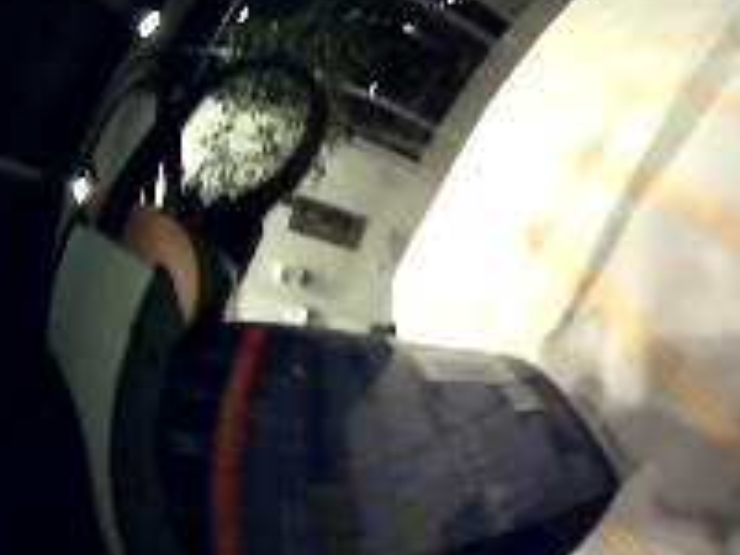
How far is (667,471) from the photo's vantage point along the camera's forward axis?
30mm

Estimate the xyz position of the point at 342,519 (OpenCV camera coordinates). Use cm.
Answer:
(-1.0, 4.3, 4.3)

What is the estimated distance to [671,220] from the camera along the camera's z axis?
0.152 ft

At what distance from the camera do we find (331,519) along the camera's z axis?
43mm

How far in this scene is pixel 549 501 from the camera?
42mm

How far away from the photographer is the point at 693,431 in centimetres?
2.7

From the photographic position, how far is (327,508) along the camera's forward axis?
0.145ft

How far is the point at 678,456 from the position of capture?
0.028 m

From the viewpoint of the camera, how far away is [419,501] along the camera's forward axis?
0.150ft

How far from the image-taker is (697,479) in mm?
21
